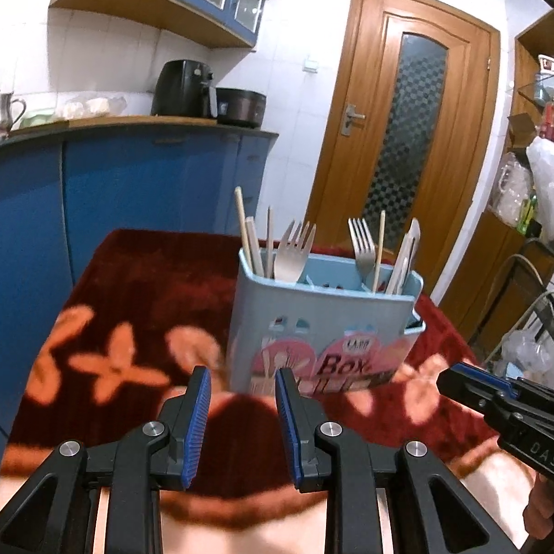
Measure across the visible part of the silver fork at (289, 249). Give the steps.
Actual span ≈ 2.6 cm
Edge pixels: (278, 246), (307, 256)
Apparent span = sqrt((307 - 278)^2 + (256 - 246)^2) = 31 px
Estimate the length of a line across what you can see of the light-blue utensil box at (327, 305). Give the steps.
Actual span ≈ 12.9 cm
Edge pixels: (323, 392), (330, 255)
Apparent span = sqrt((330 - 323)^2 + (392 - 255)^2) = 137 px
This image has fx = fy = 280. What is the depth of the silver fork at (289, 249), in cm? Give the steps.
Depth = focal length * actual span / apparent span = 280 * 2.6 / 31 = 23.5 cm
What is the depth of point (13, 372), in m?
0.503
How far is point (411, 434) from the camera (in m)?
0.219
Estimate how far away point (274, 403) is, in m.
0.236
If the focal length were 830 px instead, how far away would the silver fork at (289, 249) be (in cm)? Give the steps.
Depth = focal length * actual span / apparent span = 830 * 2.6 / 31 = 69.6 cm
